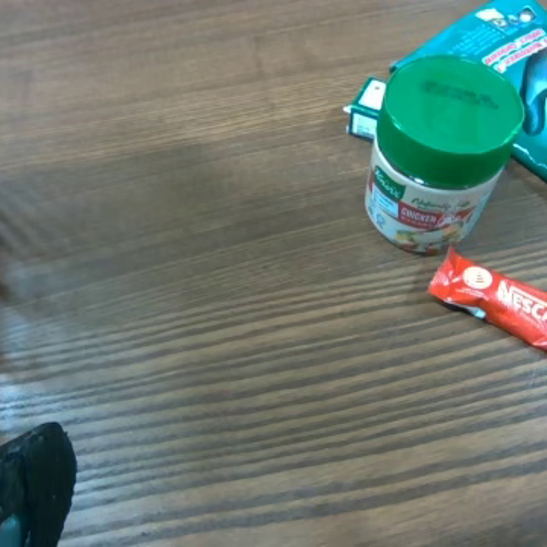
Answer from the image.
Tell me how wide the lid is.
6.1 centimeters

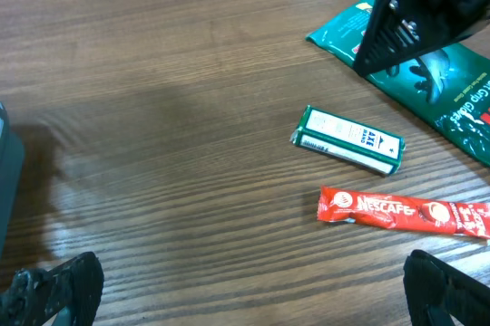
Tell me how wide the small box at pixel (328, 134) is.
3.7 centimeters

